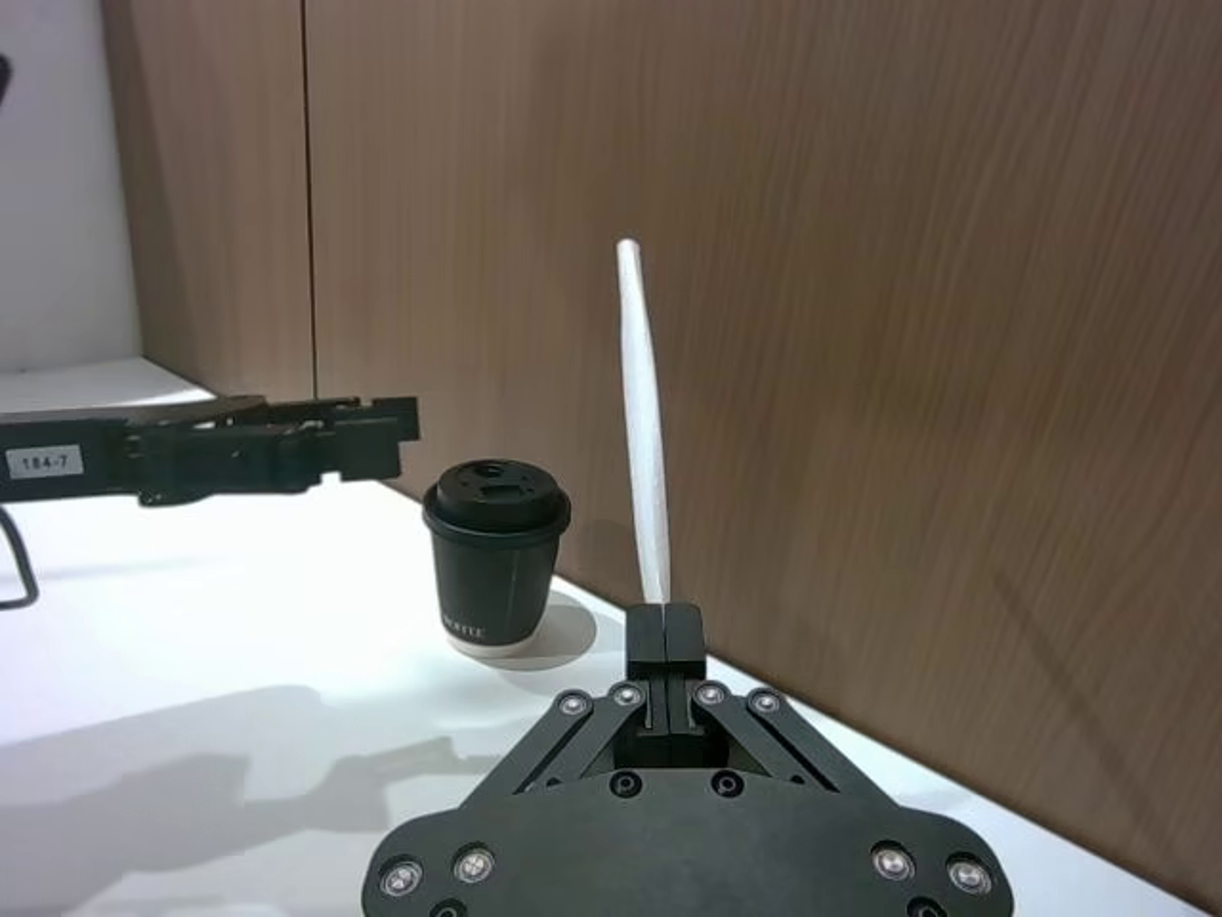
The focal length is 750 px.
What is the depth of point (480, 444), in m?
0.580
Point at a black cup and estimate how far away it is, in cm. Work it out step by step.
Pixel: (499, 514)
Opposite edges: (497, 459), (497, 654)
Size in the image = 654 - 459 = 195 px
Real size: about 12.0 cm
Distance = focal length * real size / size in the image = 750 * 12.0 / 195 = 46.2 cm
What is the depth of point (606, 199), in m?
0.452
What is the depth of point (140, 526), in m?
0.561
